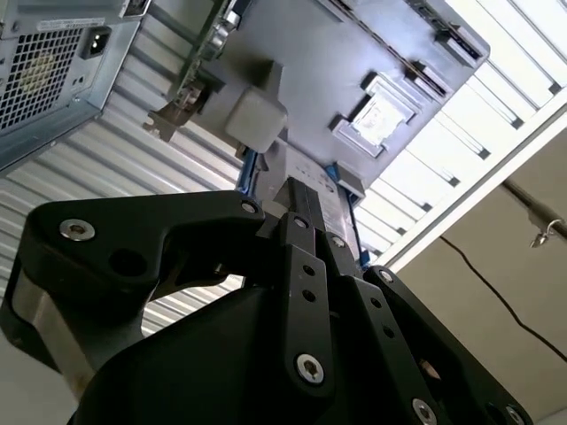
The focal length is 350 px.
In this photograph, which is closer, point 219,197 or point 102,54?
point 219,197

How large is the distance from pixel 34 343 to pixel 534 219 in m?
0.62

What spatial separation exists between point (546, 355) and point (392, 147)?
209.1 centimetres

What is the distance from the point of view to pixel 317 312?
7.8 cm

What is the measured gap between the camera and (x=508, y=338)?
1.73m

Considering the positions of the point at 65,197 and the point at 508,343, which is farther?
the point at 508,343

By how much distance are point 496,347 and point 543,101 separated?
6.116 ft

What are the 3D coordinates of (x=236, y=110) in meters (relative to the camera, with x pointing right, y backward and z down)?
(-0.026, -0.193, -0.056)

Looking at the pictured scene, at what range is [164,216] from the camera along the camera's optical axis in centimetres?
8.7

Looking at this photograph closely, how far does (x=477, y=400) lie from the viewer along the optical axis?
77mm

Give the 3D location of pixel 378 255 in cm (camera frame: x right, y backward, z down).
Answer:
(11.8, -42.8, 5.3)

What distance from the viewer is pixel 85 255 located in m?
0.07

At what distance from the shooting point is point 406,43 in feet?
0.97

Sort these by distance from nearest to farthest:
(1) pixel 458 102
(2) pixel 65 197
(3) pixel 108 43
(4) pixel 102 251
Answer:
(4) pixel 102 251 → (3) pixel 108 43 → (1) pixel 458 102 → (2) pixel 65 197

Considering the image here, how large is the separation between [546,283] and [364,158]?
1.54m

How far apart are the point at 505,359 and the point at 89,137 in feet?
7.23

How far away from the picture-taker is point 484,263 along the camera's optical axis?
4.604 feet

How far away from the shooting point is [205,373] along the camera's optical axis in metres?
0.06

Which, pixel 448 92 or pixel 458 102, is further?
pixel 458 102

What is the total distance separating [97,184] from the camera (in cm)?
37.8

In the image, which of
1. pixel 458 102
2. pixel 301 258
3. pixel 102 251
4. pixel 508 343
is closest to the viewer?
pixel 102 251

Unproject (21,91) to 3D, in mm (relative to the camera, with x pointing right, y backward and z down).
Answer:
(-162, -216, -75)

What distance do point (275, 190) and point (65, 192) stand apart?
269mm
